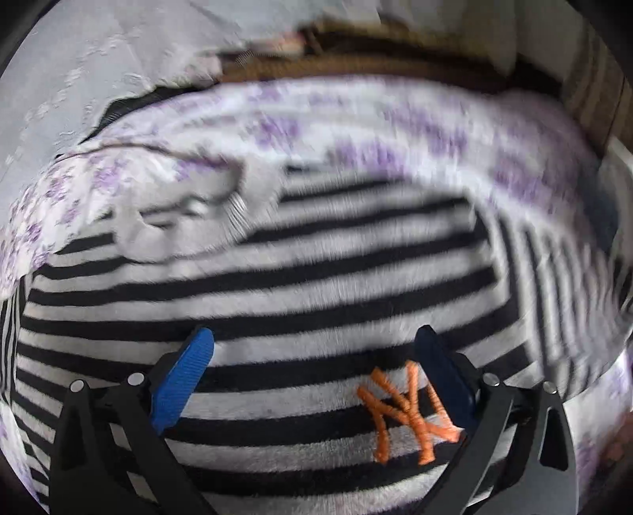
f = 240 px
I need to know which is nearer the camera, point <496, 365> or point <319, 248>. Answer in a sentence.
That's point <496, 365>.
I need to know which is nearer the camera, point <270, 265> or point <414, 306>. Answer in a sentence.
That's point <414, 306>.
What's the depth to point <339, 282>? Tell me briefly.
Roughly 12.4cm from the viewpoint.
